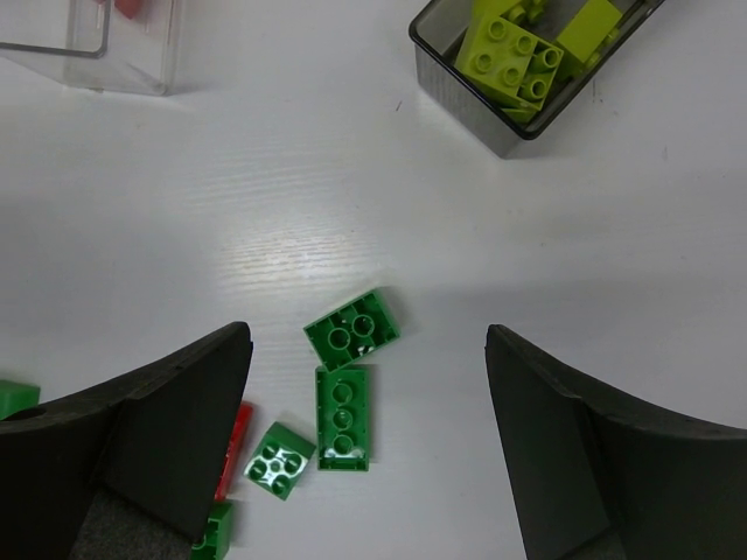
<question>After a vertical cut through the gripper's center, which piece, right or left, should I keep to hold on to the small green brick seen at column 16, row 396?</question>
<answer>left</answer>
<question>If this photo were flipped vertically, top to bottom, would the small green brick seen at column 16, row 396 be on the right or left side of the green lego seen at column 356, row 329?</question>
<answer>left</answer>
